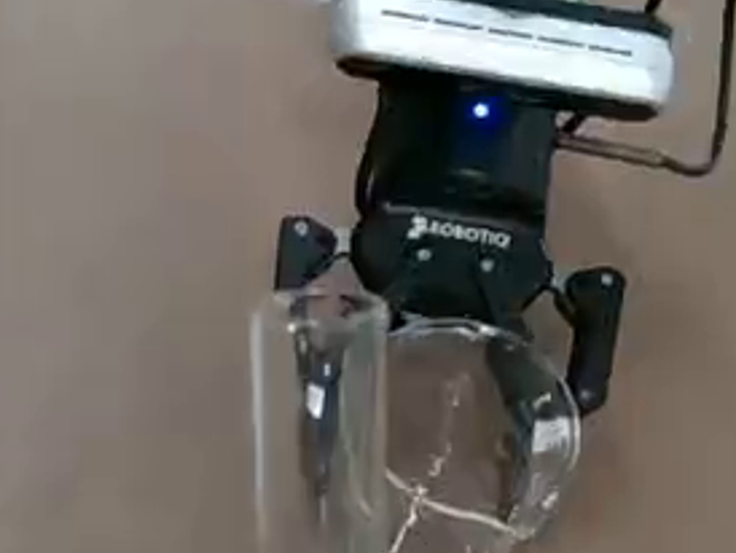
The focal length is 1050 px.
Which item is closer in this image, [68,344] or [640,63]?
[640,63]

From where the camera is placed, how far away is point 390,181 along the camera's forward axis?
421mm

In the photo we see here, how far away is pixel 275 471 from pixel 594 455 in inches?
13.17

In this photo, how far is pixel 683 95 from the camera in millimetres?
657

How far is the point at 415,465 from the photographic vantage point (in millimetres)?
436

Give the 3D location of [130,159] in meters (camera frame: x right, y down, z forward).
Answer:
(-0.118, -0.058, 0.520)

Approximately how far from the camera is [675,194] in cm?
59.0

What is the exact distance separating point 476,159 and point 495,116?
0.71 inches

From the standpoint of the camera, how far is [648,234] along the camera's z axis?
0.562m

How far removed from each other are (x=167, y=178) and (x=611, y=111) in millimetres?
236

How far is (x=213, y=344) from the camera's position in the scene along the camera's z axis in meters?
0.456

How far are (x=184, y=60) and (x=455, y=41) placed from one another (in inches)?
10.29

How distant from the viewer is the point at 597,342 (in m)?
0.421

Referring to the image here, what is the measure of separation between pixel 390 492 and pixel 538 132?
0.157m

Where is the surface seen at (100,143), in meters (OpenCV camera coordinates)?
(-0.133, -0.066, 0.524)

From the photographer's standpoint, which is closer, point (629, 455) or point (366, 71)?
point (366, 71)

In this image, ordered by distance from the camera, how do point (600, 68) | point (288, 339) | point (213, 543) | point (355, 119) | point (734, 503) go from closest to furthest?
point (288, 339) < point (600, 68) < point (213, 543) < point (734, 503) < point (355, 119)

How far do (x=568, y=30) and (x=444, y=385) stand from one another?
16.4cm

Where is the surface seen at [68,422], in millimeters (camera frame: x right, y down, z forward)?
(-119, 58, 417)

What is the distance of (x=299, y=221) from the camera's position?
418mm

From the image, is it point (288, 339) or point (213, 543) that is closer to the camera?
point (288, 339)

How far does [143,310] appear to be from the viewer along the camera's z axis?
0.461 metres

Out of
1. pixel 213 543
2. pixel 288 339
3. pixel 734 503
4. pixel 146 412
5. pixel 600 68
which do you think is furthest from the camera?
pixel 734 503
